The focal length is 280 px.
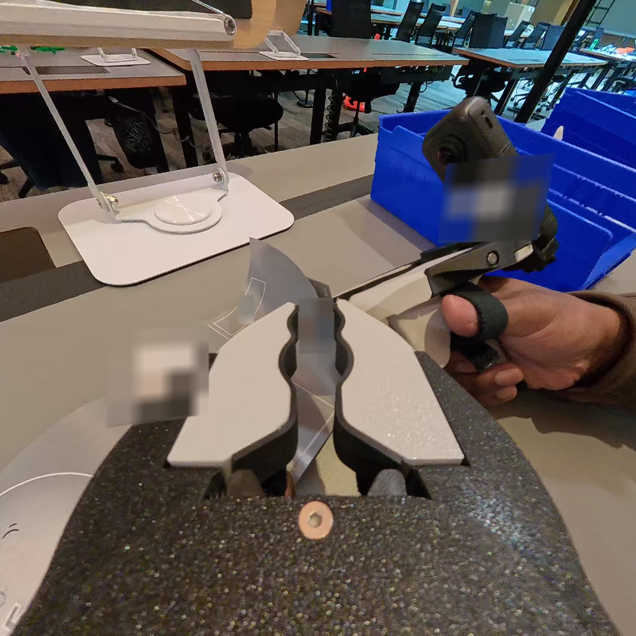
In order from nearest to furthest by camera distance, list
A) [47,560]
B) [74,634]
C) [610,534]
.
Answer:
[74,634]
[47,560]
[610,534]

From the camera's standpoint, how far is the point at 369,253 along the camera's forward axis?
0.346m

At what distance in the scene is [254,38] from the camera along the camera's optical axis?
322 mm

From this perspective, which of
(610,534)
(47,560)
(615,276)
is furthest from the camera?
(615,276)

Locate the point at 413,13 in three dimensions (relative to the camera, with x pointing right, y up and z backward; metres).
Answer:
(1.317, 4.226, -4.106)

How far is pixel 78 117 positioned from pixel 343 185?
1401 mm

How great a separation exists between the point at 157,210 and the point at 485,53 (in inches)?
179.23

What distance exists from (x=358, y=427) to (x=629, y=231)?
1.596ft

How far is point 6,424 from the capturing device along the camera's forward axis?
177mm

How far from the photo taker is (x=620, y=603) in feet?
0.510

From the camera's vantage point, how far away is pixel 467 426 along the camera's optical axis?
0.229 ft

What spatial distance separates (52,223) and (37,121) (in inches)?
56.93

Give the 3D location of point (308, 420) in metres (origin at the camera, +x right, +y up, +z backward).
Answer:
(-0.006, -0.066, -0.178)

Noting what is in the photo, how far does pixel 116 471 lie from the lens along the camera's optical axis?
2.35 inches

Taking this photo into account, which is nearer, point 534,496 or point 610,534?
point 534,496

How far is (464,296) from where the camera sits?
6.06 inches

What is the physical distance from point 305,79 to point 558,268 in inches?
77.13

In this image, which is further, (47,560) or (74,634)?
(47,560)

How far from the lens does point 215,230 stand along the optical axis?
331 mm

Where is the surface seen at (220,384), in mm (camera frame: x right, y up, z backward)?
(-28, -20, -82)

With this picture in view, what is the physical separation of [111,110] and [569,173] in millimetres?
1553

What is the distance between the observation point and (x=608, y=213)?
1.214ft

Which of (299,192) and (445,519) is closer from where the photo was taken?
(445,519)
